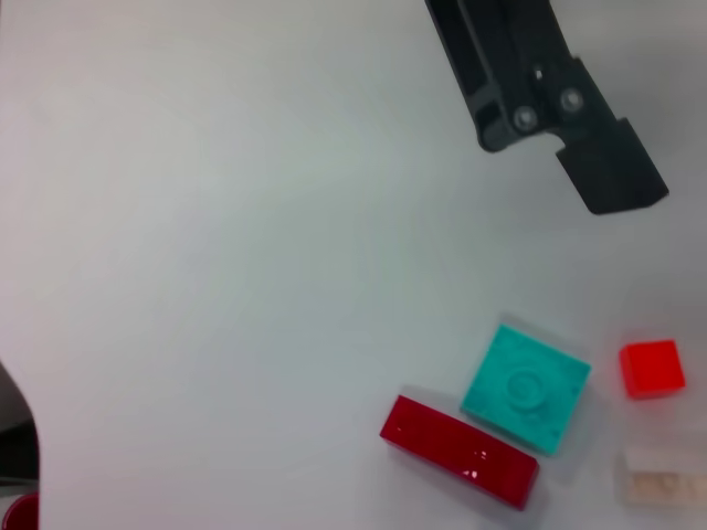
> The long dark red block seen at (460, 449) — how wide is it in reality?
0.6 inches
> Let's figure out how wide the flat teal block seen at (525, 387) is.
1.2 inches
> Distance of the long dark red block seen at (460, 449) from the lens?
8.3 inches
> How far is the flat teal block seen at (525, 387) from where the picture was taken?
8.5 inches
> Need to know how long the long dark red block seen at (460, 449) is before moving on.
1.9 inches
